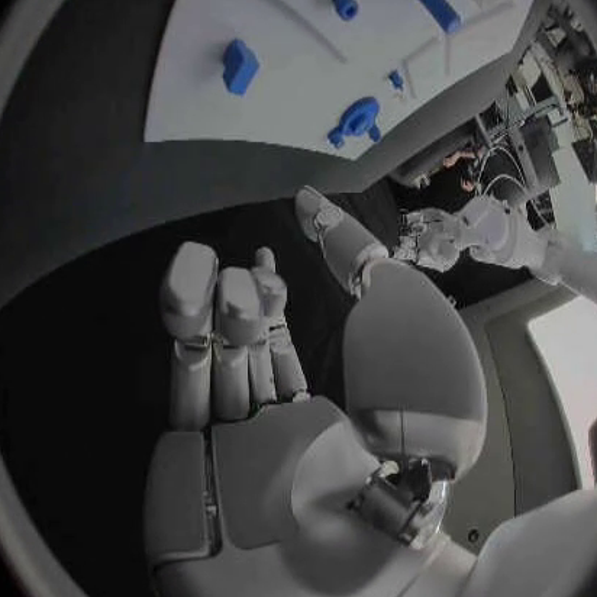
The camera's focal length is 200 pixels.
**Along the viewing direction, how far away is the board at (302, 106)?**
16.6 cm

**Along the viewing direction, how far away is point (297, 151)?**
25.6 cm

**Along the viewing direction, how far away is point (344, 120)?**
21.2 cm

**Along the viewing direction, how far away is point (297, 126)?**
19.7 cm

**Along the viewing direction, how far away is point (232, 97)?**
11.9 cm

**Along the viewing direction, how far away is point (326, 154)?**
30.9 cm

